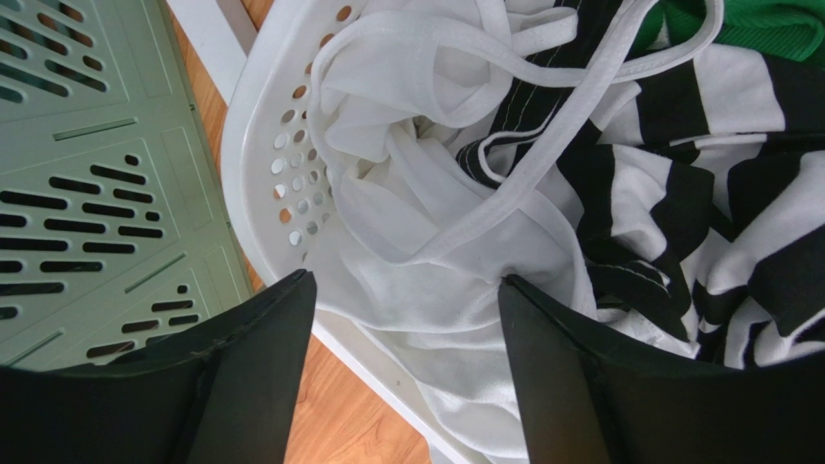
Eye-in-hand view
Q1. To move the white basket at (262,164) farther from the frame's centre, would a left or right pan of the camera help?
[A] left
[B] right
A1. [B] right

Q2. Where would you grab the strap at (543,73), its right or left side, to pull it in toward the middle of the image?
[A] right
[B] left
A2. [B] left

